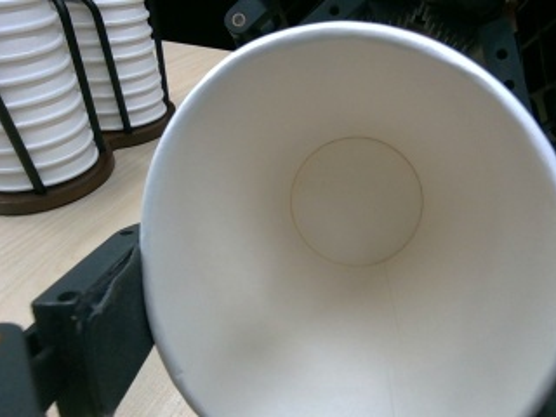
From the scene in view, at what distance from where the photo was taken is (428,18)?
12.8cm

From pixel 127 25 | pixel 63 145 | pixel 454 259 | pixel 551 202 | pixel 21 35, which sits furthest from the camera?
pixel 127 25

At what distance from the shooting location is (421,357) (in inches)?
3.43

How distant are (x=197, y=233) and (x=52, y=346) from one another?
0.035 meters

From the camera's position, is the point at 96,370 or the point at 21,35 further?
the point at 21,35

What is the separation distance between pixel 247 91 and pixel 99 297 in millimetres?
46

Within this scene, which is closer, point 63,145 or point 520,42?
point 520,42

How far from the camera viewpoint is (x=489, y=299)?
79 millimetres

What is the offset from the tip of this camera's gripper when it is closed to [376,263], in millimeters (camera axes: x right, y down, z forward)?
(17, 11, 13)

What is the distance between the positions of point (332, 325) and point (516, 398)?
0.153 ft

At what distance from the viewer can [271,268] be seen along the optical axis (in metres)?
0.109

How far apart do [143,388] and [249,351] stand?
0.373ft

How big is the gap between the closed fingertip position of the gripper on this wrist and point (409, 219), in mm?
26

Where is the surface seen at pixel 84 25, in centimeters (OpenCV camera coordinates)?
(-14.7, -13.9, 29.4)

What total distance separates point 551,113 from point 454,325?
0.082 metres

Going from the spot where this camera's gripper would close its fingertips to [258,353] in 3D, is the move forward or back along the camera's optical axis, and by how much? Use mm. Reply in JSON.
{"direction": "back", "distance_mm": 20}

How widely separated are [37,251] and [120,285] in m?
0.221

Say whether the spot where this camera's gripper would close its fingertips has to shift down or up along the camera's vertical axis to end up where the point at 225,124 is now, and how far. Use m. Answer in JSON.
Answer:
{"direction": "up", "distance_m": 0.025}

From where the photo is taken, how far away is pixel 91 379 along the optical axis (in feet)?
0.211

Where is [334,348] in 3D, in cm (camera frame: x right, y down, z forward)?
(1.5, 3.6, 9.7)

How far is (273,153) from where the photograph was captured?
0.096 metres

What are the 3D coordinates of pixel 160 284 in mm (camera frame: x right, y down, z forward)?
(-24, 16, 79)

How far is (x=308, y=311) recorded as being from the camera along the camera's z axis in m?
0.107

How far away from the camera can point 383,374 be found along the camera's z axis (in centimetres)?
8.8

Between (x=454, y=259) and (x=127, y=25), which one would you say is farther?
(x=127, y=25)

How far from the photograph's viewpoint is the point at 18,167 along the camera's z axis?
10.56 inches

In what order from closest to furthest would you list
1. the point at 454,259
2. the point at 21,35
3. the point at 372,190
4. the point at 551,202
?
the point at 551,202 < the point at 454,259 < the point at 372,190 < the point at 21,35
